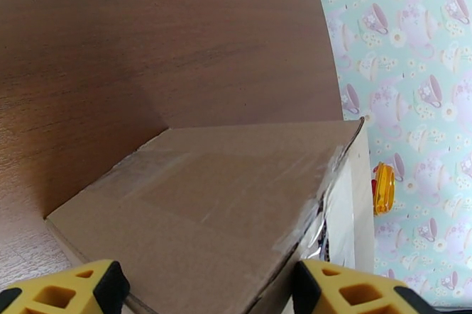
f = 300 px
sideways move to the box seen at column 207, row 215 ... 0.3 cm to the left
fingertips to the box along approach axis ... 2.9 cm
forward reach from fingertips to the small container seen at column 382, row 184 ... 27.1 cm
left/right shift for the small container ... 28.6 cm to the right
